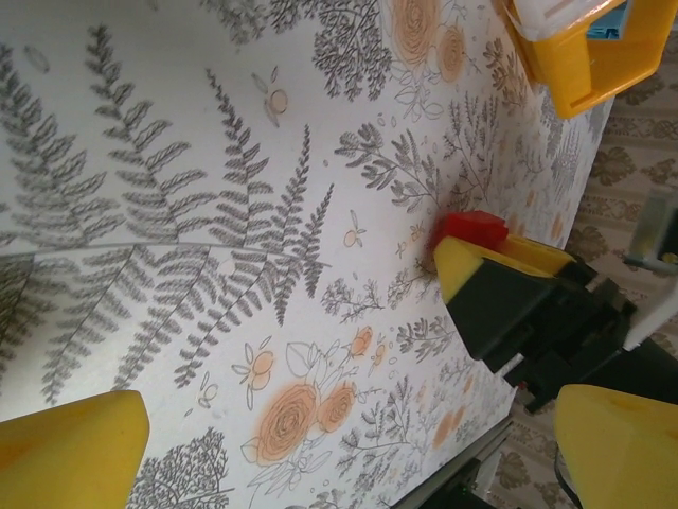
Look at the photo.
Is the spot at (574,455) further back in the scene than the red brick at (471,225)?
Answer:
No.
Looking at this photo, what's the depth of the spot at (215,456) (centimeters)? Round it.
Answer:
The spot at (215,456) sits about 16 cm away.
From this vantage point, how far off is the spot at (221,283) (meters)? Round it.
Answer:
Looks like 0.14 m.
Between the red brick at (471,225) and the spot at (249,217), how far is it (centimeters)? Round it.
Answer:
Around 15 cm, point to point.
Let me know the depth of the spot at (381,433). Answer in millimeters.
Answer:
Its depth is about 283 mm.
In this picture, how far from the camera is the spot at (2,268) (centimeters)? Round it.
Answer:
The camera is 9 cm from the spot at (2,268).
